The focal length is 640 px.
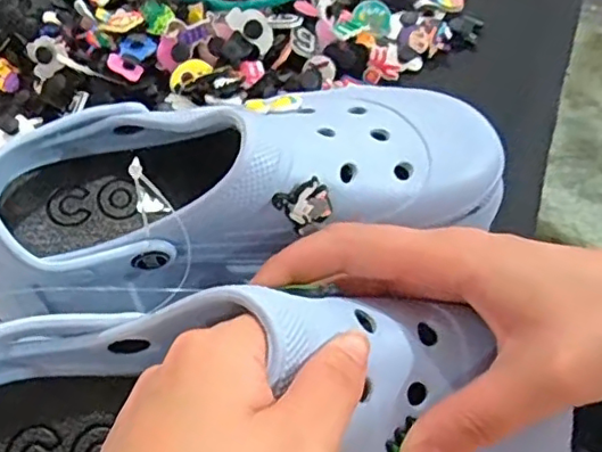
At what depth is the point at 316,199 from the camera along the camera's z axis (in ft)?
0.838

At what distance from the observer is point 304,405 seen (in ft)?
0.562

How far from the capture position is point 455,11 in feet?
1.478

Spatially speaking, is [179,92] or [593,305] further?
[179,92]

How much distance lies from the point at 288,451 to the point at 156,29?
32.1 centimetres

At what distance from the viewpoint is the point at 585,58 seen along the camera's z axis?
865 mm

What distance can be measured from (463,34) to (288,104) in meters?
0.191

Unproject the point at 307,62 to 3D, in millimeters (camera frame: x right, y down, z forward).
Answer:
(3, -104, 415)

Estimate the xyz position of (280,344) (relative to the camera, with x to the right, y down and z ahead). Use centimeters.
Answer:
(-0.7, 3.6, 19.5)

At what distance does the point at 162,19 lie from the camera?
0.405m

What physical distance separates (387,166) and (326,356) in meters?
0.108

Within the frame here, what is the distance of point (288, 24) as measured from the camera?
41.8cm

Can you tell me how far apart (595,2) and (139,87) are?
1.631m

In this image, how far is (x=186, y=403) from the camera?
16.2cm

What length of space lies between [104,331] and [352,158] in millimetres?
123

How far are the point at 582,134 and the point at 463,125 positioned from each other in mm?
568

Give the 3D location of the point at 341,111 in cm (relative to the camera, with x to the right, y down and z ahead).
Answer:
(1.8, -5.3, 30.5)

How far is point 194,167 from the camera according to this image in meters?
0.329

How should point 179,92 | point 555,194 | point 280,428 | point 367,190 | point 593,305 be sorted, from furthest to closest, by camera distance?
point 555,194
point 179,92
point 367,190
point 593,305
point 280,428

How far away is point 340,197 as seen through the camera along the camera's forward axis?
264 mm

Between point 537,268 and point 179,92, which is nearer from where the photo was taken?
point 537,268

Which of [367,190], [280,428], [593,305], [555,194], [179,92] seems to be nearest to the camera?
[280,428]
